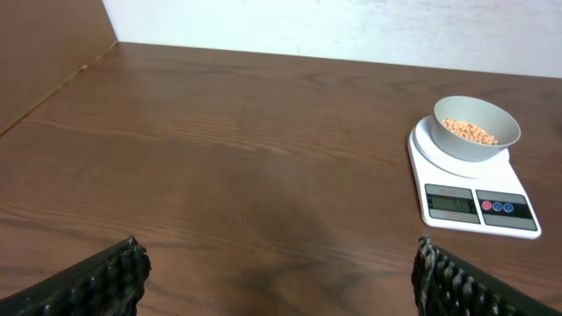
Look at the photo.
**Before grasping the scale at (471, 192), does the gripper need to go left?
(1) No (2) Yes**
1

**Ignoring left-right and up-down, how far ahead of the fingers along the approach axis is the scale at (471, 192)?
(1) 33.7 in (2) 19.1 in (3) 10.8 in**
3

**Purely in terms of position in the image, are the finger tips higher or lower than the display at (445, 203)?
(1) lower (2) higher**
1

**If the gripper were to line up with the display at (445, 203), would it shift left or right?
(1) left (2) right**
2

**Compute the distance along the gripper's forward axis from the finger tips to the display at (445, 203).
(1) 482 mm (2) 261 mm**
2

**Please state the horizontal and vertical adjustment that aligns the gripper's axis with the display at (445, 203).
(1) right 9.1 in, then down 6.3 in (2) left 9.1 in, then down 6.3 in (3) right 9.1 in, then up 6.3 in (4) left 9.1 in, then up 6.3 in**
1

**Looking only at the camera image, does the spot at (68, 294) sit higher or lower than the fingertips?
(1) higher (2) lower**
2

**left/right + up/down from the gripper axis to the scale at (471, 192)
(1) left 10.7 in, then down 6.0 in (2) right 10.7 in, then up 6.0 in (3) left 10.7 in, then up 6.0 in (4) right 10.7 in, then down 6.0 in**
4

